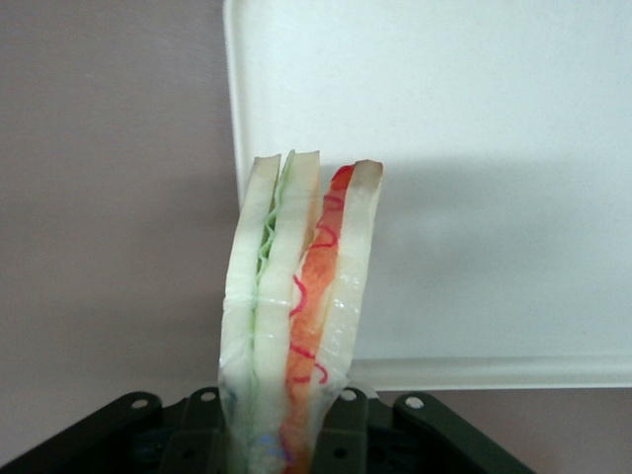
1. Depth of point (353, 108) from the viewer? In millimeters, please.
219 mm
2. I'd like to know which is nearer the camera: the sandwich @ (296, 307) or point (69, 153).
the sandwich @ (296, 307)
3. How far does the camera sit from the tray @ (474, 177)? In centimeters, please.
23.2 cm
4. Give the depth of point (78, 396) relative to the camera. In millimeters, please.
290 mm
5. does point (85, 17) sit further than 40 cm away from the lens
no
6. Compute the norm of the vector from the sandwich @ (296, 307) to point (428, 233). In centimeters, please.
15.0 cm
